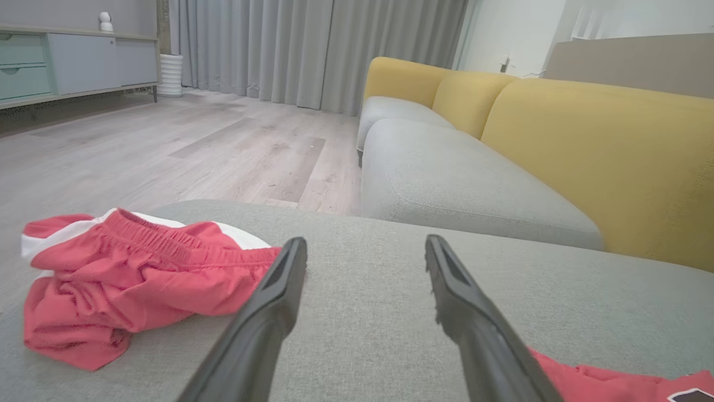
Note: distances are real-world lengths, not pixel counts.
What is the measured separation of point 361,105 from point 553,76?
2372 mm

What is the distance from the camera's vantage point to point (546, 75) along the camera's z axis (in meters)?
1.709

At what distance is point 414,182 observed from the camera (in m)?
0.753

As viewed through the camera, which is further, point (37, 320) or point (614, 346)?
point (614, 346)

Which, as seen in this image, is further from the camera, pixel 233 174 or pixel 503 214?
pixel 233 174

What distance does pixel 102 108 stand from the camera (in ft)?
7.278

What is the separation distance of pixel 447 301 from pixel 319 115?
11.493 feet

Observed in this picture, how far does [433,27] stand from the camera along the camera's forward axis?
3442 millimetres

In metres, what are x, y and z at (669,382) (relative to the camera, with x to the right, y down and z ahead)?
(0.248, 0.143, 0.215)

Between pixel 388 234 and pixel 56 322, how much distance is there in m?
0.349

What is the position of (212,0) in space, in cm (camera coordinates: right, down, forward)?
(-153.0, -211.3, 331.3)

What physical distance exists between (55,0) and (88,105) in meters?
0.660

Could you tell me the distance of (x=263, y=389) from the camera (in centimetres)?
6.5

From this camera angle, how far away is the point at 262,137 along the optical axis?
220.8cm

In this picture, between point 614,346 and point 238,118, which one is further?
point 238,118

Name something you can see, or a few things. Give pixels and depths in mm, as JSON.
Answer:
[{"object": "crumpled red shorts", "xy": [132, 275], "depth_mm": 215}]

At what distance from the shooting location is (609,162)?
795 mm

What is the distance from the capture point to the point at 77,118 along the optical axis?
6.240 feet
